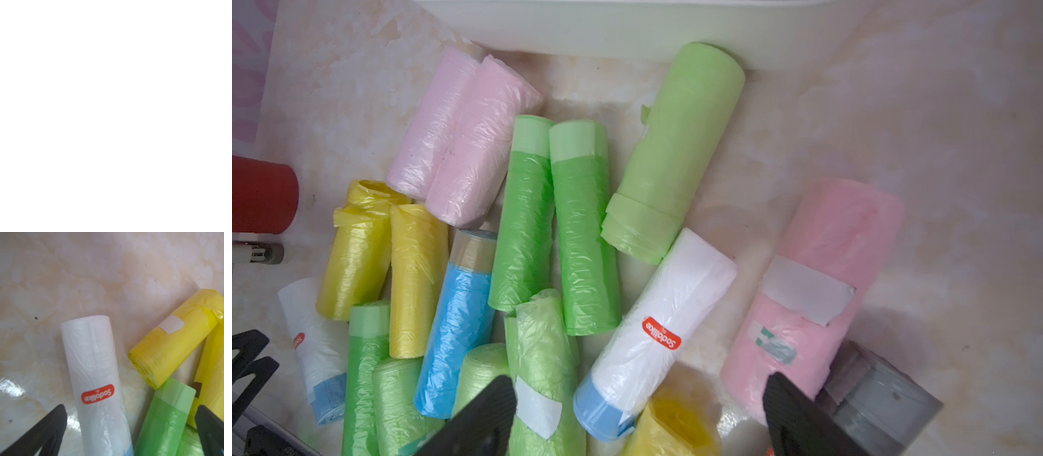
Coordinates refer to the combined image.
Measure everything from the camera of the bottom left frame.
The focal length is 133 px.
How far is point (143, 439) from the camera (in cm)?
14.0
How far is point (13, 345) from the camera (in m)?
0.123
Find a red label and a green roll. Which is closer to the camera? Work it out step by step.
Red label: pixel (98, 394), depth ≈ 11.1 cm
Green roll: pixel (166, 416), depth ≈ 14.0 cm
Compare the depths: 11.1 < 14.0
Answer: red label
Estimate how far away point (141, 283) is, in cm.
17.6
